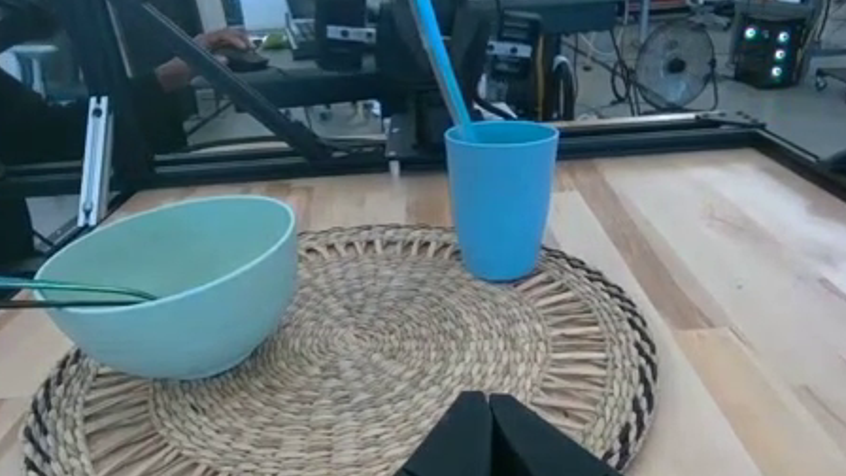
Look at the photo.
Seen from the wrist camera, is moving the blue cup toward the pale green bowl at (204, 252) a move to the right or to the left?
left
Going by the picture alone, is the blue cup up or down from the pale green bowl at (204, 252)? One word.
up
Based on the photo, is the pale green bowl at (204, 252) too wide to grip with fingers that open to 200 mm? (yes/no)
no
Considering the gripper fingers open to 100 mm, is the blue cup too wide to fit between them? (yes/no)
no
